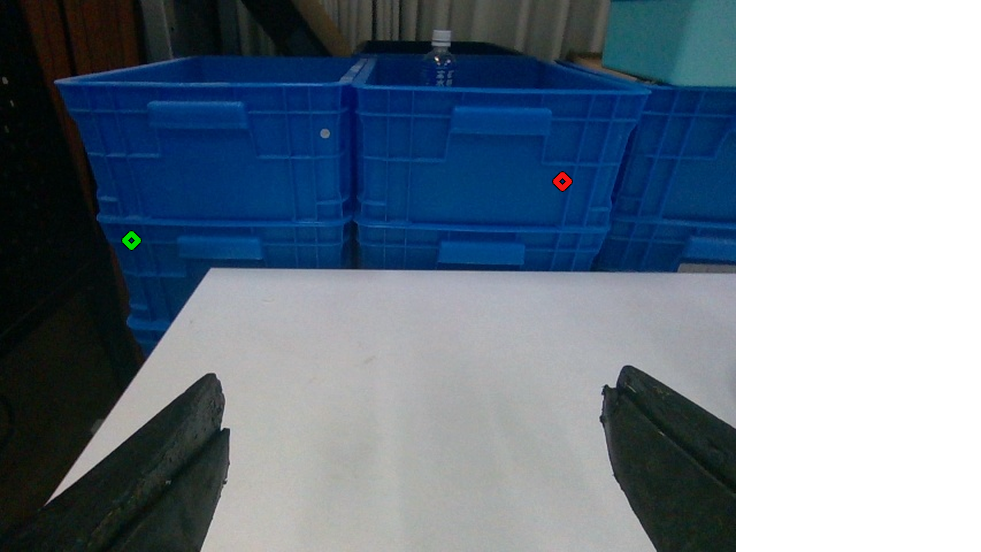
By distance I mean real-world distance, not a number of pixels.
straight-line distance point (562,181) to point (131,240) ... 51.8cm
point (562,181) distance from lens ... 53.4cm
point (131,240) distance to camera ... 57.0cm
